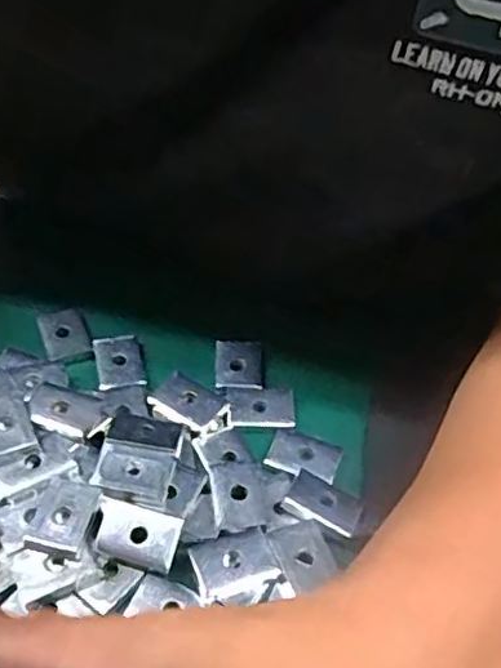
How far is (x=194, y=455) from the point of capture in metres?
0.277

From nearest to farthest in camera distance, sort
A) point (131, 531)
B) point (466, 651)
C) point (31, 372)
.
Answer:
point (466, 651), point (131, 531), point (31, 372)

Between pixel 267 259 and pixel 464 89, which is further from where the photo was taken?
pixel 267 259

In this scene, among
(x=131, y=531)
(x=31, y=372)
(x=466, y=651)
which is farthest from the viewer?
(x=31, y=372)

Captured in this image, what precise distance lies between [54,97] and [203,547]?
0.174 meters

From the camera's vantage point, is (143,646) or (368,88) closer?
(143,646)

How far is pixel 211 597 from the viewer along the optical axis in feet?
0.783

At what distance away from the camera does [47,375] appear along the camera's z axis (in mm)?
294

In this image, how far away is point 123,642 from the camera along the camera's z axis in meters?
0.185

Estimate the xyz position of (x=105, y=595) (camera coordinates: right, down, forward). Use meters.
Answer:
(-0.049, 0.089, 0.235)

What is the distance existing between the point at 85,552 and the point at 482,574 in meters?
0.128

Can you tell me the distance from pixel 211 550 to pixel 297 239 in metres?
0.132

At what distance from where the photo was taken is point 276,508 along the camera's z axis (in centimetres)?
26.6

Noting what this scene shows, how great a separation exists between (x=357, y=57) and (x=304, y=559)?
16.0cm

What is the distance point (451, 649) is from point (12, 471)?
6.27 inches

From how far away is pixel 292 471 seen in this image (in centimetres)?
27.8

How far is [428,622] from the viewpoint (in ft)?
0.602

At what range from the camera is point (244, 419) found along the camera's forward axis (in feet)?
0.968

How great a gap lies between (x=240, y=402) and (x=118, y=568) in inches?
3.45

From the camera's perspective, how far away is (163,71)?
23.9cm

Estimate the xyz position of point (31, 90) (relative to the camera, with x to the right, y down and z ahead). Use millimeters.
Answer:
(-82, -90, 273)

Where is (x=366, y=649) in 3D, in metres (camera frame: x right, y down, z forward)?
(0.029, 0.079, 0.177)
